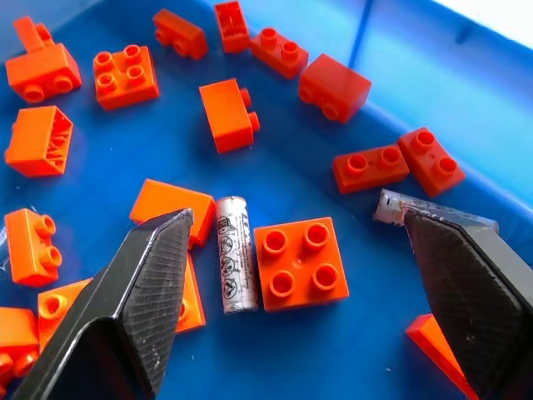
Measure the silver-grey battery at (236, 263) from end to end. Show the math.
Actual span ≈ 4.7 cm
Endpoints: (229, 196), (241, 311)
Span in pixels = √((241 − 229)² + (311 − 196)²) = 116 px
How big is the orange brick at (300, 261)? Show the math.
Actual span ≈ 3.1 cm
Endpoints: (294, 223), (307, 305)
Span in pixels = √((307 − 294)² + (305 − 223)²) = 83 px
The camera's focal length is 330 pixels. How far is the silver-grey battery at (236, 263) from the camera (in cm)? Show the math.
Distance = focal length × actual span ÷ span in pixels = 330 × 4.7 ÷ 116 = 13.4 cm
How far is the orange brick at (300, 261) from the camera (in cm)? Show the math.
Distance = focal length × actual span ÷ span in pixels = 330 × 3.1 ÷ 83 = 12.3 cm
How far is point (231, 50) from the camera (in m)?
0.185
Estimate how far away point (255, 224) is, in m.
0.148
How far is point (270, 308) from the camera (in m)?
0.120
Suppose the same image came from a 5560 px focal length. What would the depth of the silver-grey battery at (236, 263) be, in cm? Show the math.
Distance = focal length × actual span ÷ span in pixels = 5560 × 4.7 ÷ 116 = 225.3 cm
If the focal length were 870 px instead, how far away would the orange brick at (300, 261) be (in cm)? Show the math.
Distance = focal length × actual span ÷ span in pixels = 870 × 3.1 ÷ 83 = 32.5 cm
